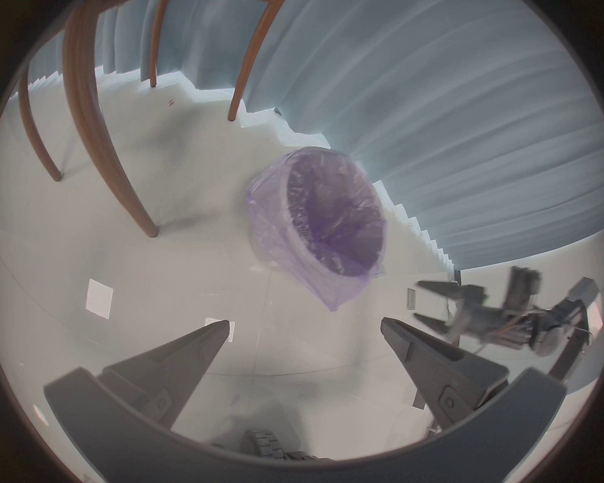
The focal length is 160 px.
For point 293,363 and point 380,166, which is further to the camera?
point 380,166

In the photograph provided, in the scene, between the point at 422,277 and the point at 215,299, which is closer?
the point at 215,299

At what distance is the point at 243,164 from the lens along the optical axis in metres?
0.43

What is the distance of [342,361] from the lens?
483 mm

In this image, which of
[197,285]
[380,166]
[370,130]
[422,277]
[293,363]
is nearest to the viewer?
[197,285]

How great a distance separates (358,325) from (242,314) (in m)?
0.43

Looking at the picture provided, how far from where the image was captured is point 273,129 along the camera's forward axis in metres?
0.51

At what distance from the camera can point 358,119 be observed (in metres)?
0.49

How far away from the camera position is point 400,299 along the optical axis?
2.388 feet

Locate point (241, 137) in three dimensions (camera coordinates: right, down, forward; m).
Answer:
(-0.187, -0.326, 0.438)

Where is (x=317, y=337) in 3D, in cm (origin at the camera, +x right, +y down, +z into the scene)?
(4.7, 28.7, 44.7)

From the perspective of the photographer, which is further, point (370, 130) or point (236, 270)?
point (370, 130)

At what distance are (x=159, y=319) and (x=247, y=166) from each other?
445mm

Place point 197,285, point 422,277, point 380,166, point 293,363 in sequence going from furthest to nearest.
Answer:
point 422,277, point 380,166, point 293,363, point 197,285

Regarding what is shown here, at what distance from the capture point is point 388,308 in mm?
667

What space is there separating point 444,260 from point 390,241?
41.19 inches

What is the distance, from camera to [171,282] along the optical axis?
0.28 m

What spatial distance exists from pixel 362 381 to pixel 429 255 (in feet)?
3.33

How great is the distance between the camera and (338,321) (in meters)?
0.51

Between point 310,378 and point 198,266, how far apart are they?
1.470 feet

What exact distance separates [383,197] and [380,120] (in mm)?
459

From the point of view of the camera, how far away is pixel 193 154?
35.4 centimetres

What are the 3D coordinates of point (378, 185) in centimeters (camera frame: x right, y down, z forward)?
(39.4, -28.7, 76.2)
